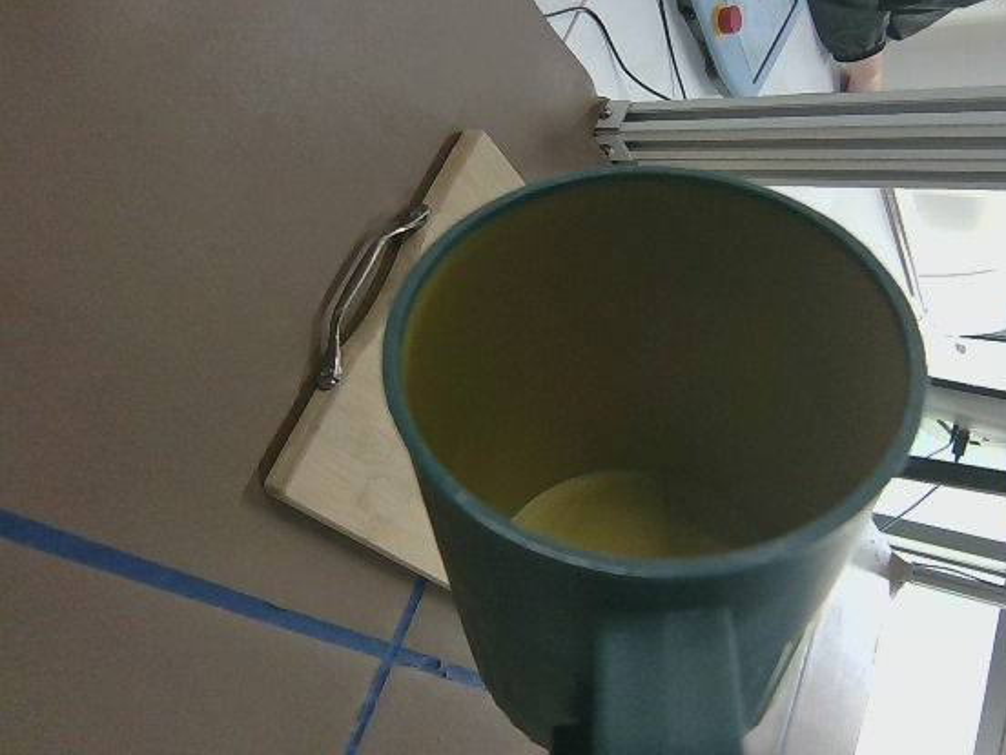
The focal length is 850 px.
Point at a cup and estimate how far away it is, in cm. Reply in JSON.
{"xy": [642, 540], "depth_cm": 17.4}
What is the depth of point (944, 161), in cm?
49.8
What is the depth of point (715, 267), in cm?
14.2
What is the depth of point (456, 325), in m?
0.139
